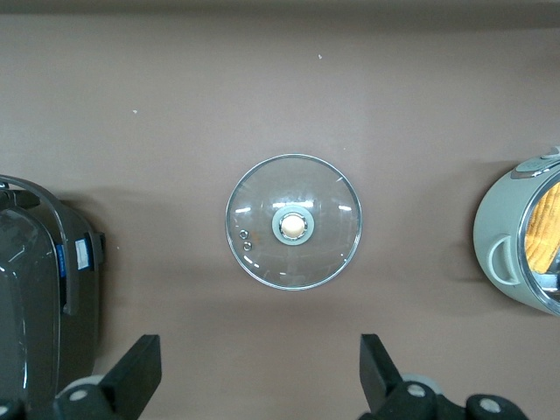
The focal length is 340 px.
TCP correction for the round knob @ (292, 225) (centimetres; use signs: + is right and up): (2.6, 0.6)
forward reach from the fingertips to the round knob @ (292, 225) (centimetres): 41.6
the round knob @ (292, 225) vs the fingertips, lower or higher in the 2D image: higher
